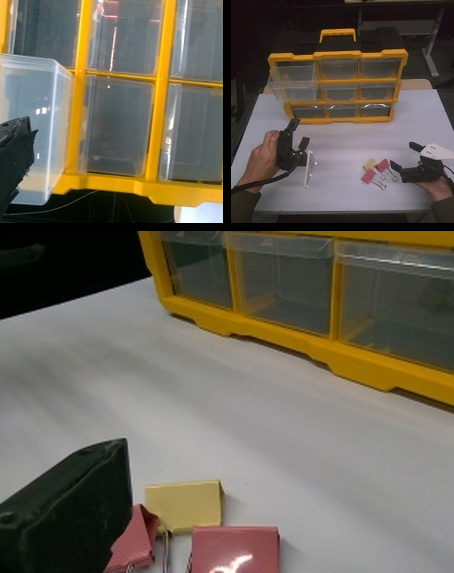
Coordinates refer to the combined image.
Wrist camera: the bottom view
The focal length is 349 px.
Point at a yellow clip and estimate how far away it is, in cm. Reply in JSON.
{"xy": [184, 504], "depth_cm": 18.8}
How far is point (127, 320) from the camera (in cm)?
45.8
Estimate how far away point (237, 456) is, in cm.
23.3
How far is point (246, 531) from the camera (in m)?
0.168
